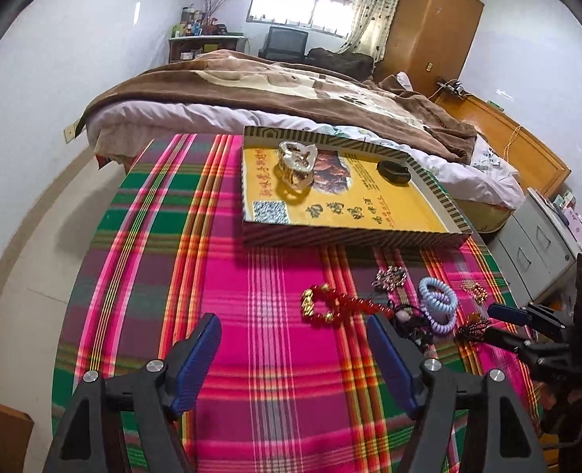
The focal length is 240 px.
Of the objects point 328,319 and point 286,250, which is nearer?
point 328,319

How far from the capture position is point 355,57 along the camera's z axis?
1995mm

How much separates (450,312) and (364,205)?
0.587 feet

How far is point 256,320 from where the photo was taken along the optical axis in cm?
18.6

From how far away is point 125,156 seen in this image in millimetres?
586

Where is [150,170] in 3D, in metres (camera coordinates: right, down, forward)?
(-0.200, -0.097, 0.296)

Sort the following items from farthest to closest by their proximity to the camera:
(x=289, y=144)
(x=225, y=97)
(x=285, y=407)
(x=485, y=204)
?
(x=485, y=204)
(x=225, y=97)
(x=289, y=144)
(x=285, y=407)

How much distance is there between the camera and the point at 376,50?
1990 mm

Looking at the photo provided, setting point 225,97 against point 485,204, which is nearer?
point 225,97

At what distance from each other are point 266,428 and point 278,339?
72 mm

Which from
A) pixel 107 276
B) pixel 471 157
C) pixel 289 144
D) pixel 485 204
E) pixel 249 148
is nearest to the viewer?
pixel 107 276

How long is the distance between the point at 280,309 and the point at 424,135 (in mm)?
1103

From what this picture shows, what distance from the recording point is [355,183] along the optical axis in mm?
356

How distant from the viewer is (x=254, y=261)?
22.7cm

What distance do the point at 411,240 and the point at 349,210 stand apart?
8.8cm

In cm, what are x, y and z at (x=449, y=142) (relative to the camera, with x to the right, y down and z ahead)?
(79.8, -49.1, 98.0)

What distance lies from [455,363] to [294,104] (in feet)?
2.69

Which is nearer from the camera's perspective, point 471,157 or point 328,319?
point 328,319

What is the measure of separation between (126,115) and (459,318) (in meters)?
0.86

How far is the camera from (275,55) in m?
2.10

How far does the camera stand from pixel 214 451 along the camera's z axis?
4.23 inches

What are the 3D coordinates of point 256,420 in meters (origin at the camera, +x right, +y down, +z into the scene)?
(-0.024, 0.126, 0.130)

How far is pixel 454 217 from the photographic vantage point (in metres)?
0.33
